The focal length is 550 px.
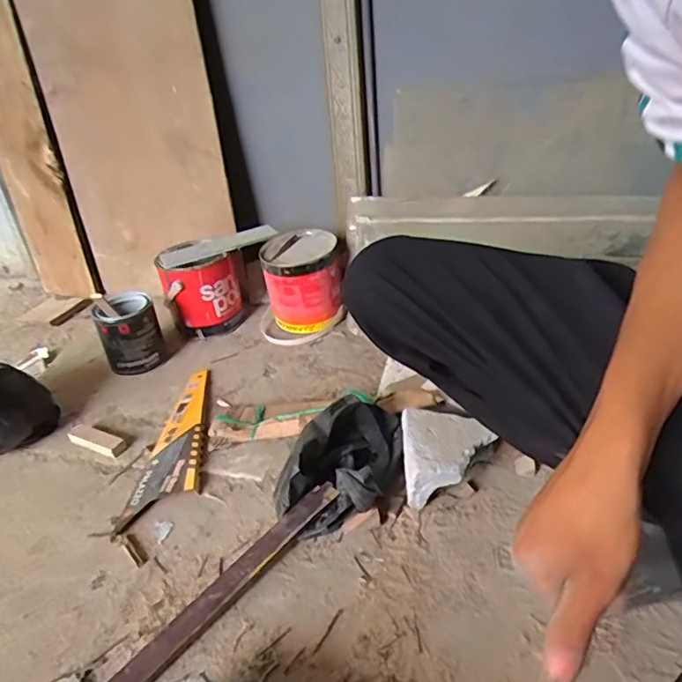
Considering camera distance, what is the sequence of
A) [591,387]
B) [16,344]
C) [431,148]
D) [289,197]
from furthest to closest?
[289,197], [16,344], [431,148], [591,387]

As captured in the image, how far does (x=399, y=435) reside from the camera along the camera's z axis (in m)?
0.784

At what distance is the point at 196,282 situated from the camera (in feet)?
3.463

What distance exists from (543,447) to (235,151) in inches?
38.48

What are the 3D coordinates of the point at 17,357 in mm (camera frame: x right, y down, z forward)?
(-701, 35, 1184)

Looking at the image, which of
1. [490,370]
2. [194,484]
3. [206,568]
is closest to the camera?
[490,370]

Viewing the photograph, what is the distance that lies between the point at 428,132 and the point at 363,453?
0.672 meters

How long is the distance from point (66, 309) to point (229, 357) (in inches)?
19.86

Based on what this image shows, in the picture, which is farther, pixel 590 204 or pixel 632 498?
pixel 590 204

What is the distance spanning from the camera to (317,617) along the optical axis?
60.0 centimetres

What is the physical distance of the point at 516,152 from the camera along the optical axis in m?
1.029

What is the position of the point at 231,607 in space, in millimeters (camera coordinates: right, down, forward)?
(-123, 298, 612)

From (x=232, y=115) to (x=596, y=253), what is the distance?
82.1 centimetres

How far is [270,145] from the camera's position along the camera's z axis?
52.84 inches

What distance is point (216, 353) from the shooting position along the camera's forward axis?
1073mm

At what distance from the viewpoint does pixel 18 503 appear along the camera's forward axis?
0.780 metres

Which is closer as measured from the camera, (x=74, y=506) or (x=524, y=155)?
(x=74, y=506)

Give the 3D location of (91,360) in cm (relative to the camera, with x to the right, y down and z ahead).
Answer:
(-49.1, 3.9, 107.4)

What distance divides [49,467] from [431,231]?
780 mm

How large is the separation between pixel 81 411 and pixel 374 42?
0.861 meters

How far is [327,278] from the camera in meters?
1.048

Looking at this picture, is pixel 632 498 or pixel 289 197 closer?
pixel 632 498

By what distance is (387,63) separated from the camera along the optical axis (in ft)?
3.473
